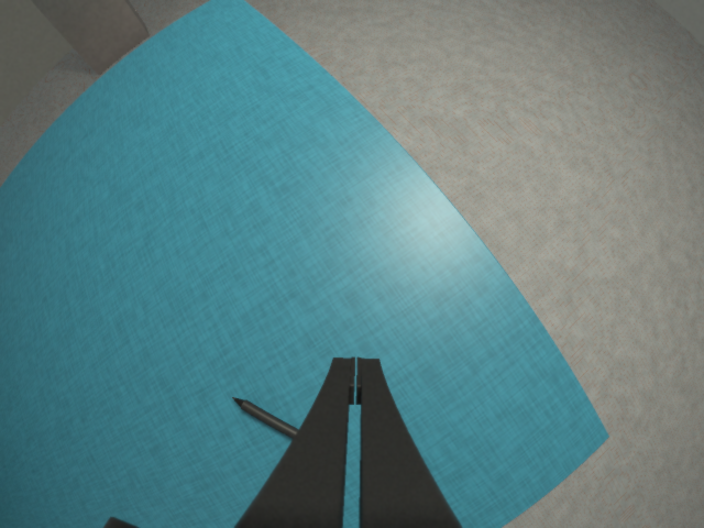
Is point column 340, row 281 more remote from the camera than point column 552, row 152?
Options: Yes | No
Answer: No
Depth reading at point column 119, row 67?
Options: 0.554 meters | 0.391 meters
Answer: 0.554 meters
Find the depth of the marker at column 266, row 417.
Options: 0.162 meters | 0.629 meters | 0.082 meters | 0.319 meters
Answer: 0.319 meters
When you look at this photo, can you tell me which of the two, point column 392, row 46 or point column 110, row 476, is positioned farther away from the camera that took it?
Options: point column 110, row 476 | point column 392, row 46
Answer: point column 392, row 46
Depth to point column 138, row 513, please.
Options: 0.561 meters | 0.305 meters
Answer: 0.305 meters
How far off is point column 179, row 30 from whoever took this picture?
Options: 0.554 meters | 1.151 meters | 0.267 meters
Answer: 0.554 meters
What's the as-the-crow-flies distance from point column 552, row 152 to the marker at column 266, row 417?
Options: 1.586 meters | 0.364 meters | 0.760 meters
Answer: 1.586 meters
